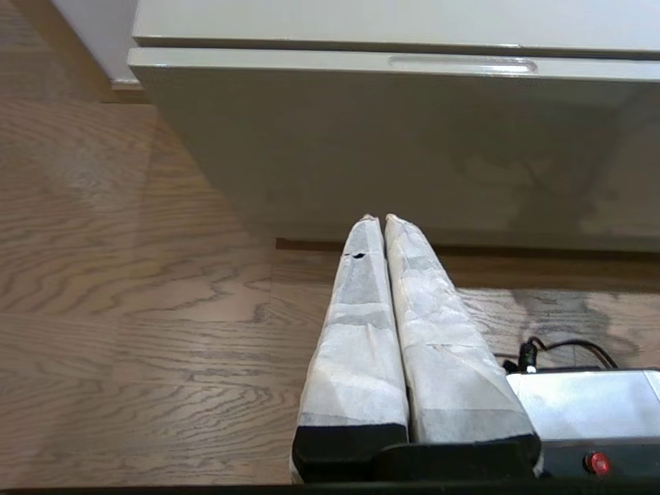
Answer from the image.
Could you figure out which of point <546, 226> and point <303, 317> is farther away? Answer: point <303, 317>
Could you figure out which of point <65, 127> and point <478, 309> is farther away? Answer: point <65, 127>
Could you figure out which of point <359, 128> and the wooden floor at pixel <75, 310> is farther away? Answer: the wooden floor at pixel <75, 310>
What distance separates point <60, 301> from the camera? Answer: about 37.7 in
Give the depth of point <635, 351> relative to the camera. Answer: about 34.7 in
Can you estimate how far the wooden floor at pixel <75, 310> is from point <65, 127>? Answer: about 17.4 in
